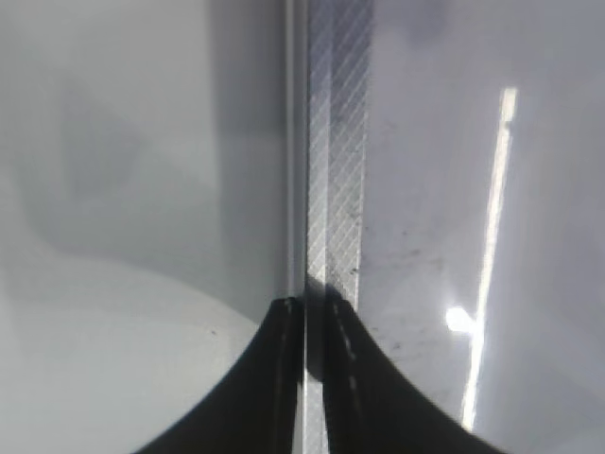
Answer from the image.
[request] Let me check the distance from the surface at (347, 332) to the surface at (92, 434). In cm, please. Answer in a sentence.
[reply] Measured point to point, the surface at (347, 332) and the surface at (92, 434) are 7.7 centimeters apart.
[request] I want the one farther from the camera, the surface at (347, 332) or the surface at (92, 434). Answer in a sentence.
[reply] Of the surface at (347, 332) and the surface at (92, 434), the more remote from the camera is the surface at (92, 434).
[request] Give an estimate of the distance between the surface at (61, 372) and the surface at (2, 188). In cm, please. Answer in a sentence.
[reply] The distance of the surface at (61, 372) from the surface at (2, 188) is about 4.7 centimeters.
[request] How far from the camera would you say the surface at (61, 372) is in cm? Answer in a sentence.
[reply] The distance between the lens and the surface at (61, 372) is 11.5 centimeters.
